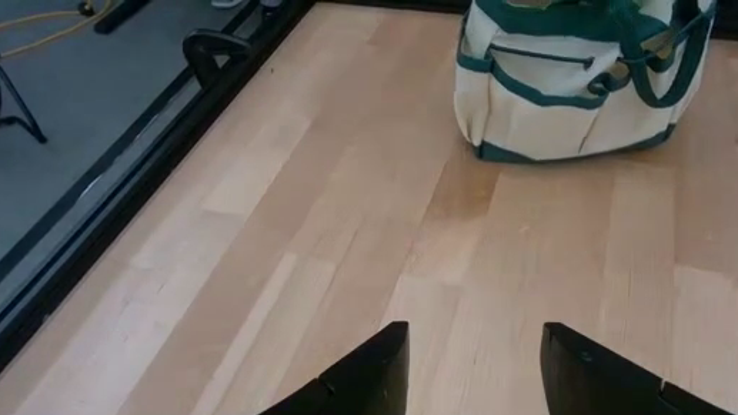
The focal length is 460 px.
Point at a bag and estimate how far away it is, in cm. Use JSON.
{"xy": [577, 79], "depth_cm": 31.1}
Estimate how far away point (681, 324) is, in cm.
30.3
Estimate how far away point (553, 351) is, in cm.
9.6
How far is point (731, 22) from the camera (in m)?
0.468
